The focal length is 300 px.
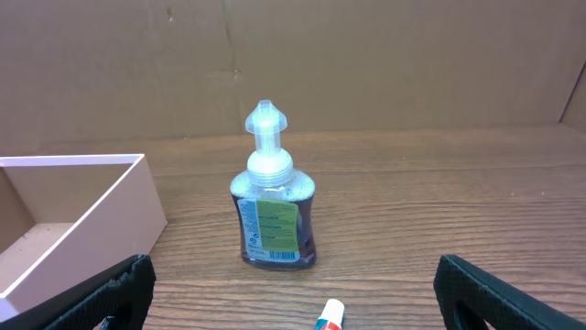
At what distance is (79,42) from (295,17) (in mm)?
400

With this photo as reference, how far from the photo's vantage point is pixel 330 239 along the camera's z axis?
0.352 metres

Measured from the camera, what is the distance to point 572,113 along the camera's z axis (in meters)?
0.589

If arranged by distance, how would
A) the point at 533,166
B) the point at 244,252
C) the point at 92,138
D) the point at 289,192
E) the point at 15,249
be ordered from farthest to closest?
the point at 92,138
the point at 533,166
the point at 15,249
the point at 244,252
the point at 289,192

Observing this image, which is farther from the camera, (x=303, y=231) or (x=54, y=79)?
(x=54, y=79)

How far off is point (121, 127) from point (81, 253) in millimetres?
466

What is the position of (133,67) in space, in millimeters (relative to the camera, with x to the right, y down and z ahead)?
(-301, -185, 566)

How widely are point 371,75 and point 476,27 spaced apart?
0.195 metres

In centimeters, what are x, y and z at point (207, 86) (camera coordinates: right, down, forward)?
(-16.4, -15.2, 58.6)

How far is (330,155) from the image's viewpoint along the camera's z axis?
533 millimetres

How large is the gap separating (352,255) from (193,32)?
18.30 inches

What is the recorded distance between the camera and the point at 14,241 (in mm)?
367

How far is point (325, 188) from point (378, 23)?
1.025ft

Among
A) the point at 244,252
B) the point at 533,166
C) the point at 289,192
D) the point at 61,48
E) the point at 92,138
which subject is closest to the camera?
the point at 289,192

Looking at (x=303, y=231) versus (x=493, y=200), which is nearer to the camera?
(x=303, y=231)

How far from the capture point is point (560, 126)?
0.594 meters

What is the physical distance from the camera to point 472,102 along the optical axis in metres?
0.591

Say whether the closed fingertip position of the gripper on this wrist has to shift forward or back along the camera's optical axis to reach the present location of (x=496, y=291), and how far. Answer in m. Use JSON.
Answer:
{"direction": "back", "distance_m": 0.026}

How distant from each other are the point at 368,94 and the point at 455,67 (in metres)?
0.167

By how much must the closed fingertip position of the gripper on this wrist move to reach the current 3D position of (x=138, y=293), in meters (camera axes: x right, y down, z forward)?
(-0.045, 0.004, -0.007)

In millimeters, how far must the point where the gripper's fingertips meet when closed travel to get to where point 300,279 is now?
228

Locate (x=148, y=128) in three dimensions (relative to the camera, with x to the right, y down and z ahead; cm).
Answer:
(-30.3, -7.5, 63.4)

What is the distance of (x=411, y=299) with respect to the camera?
279 millimetres

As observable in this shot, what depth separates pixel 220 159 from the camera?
0.539m

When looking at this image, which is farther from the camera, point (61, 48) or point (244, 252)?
point (61, 48)

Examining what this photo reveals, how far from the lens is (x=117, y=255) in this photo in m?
0.283

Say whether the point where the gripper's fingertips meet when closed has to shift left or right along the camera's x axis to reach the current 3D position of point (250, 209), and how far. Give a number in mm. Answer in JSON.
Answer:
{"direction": "left", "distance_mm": 37}
